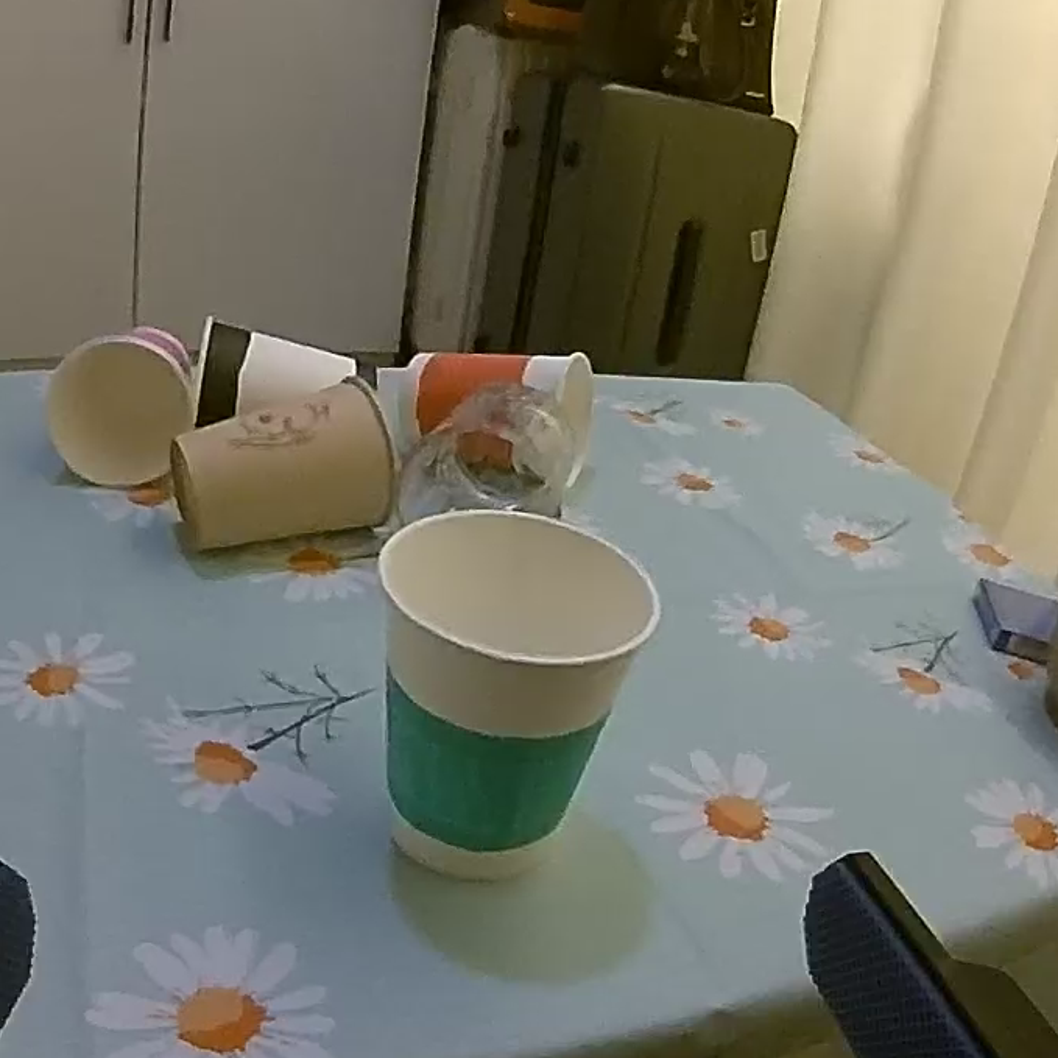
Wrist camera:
Suppose a robot drags the brown paper cup near <310, 466> a little to the right. Relative to the image, is that toward the centre or away from the centre? -> toward the centre
Reading this photo left to right like a line of text, which comes first, the teal cup near <518, 620> or the brown paper cup near <310, 466>? -> the brown paper cup
